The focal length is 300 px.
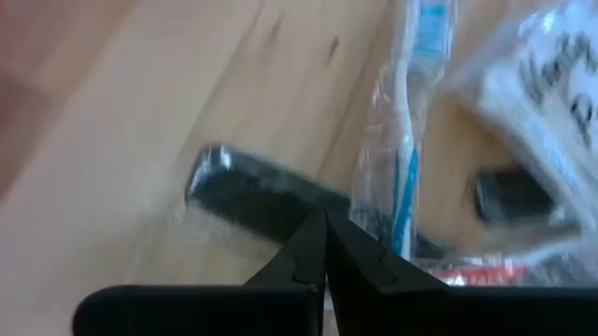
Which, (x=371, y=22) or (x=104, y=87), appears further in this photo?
(x=371, y=22)

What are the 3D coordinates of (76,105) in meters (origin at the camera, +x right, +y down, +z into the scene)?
(-0.085, -0.025, 0.114)

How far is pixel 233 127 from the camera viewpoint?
12.4 centimetres

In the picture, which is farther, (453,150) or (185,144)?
(453,150)

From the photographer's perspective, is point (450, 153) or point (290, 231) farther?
point (450, 153)

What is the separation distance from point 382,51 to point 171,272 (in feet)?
0.434

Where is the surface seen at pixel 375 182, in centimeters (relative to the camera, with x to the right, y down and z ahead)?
(3.1, 0.5, 12.6)

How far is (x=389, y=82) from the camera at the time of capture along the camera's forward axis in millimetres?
140

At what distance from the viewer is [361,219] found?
12.3 cm

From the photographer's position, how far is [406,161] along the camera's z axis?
123 mm

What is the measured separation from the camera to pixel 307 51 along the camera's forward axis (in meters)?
0.136

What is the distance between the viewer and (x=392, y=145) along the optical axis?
12.9 cm

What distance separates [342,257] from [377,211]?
4.8 centimetres

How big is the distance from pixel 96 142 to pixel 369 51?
0.400ft

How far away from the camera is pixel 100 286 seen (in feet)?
0.349

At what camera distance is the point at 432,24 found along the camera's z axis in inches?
5.75

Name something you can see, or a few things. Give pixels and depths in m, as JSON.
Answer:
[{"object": "wrapped blue-and-white toothbrush", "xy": [411, 140], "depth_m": 0.127}, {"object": "dark flat comb", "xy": [252, 191], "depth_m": 0.121}]

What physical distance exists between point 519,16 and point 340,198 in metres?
0.137
